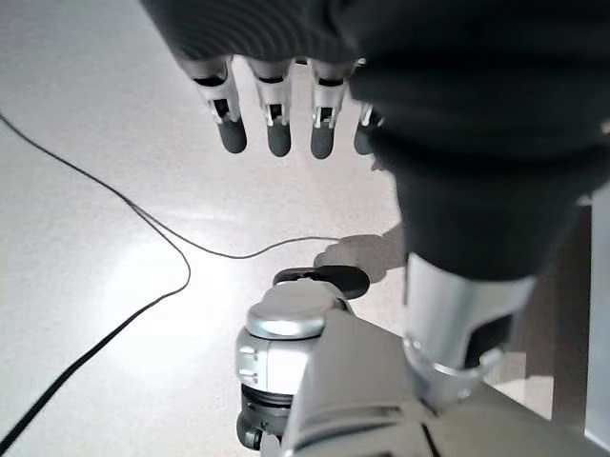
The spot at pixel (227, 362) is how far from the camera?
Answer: Approx. 0.566m
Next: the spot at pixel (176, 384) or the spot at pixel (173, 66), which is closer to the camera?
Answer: The spot at pixel (176, 384)
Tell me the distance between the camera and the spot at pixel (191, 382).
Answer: Approx. 0.558m
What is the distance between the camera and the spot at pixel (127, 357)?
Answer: Approx. 0.570m
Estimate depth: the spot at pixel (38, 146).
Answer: Approx. 0.632m
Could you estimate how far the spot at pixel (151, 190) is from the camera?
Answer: Approx. 0.622m
